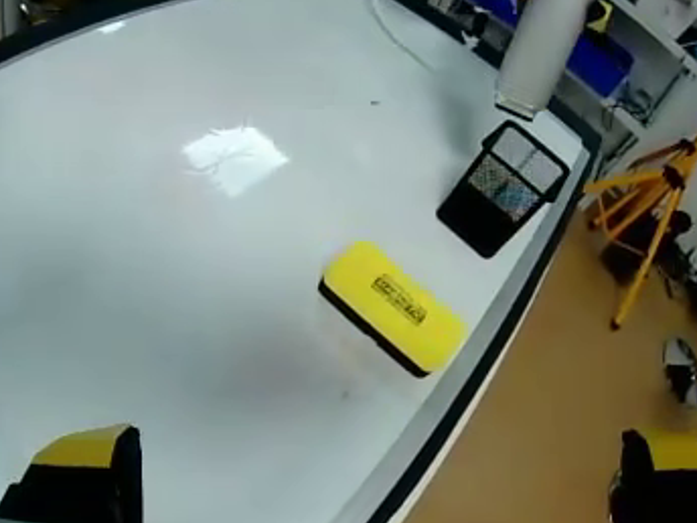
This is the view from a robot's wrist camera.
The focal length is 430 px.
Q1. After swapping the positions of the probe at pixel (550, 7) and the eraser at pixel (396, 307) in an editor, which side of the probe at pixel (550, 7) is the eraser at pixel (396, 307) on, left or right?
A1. right

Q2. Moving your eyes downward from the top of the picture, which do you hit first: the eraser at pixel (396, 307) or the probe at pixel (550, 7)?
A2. the probe

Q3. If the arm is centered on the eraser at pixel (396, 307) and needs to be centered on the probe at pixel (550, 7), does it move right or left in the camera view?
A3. right

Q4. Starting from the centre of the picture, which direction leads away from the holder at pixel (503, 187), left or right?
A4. left

